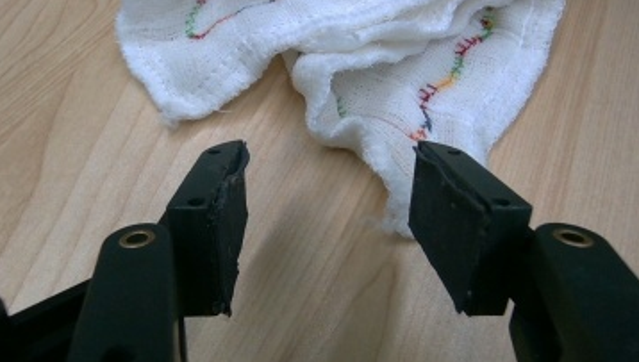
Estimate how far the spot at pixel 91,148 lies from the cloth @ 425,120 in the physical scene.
The segment joining the cloth @ 425,120 and the spot at pixel 91,148 has a length of 11.5 cm.
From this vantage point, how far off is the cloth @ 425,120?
The cloth @ 425,120 lies at roughly 13.4 cm from the camera.
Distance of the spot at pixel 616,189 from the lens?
The range from the camera to the spot at pixel 616,189 is 13.0 cm.
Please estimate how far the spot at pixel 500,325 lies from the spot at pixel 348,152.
A string stretched from the spot at pixel 500,325 to the spot at pixel 348,152 would measure 6.9 cm.
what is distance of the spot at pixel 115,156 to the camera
Judging by eye, the spot at pixel 115,156 is 12.9 cm from the camera.
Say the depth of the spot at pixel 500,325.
The camera's distance to the spot at pixel 500,325 comes out to 11.0 cm.
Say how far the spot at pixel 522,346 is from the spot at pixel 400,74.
The estimated distance from the spot at pixel 400,74 to the spot at pixel 522,346 is 9.8 cm.
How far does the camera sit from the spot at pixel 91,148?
The z-distance from the camera to the spot at pixel 91,148 is 12.9 cm.
